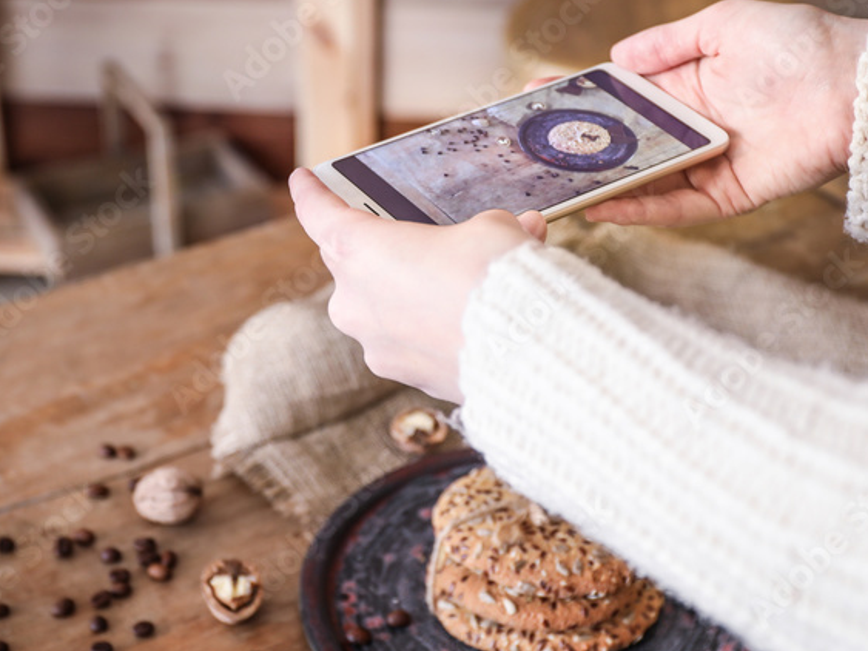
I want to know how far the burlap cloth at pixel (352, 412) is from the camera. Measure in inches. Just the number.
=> 38.0
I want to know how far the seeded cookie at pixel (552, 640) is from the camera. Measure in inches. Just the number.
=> 32.0
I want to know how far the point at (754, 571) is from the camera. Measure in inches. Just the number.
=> 25.1
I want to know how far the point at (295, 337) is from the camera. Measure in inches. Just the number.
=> 37.5
